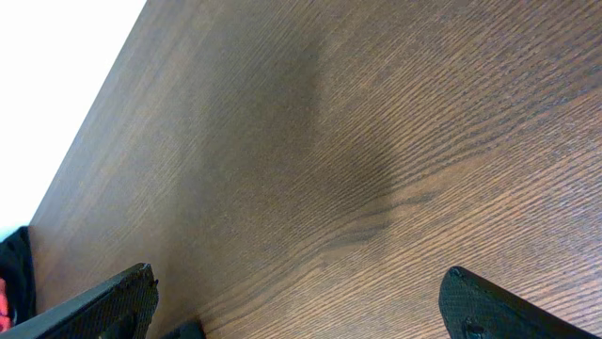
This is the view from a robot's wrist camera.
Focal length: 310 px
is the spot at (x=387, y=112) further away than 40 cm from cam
no

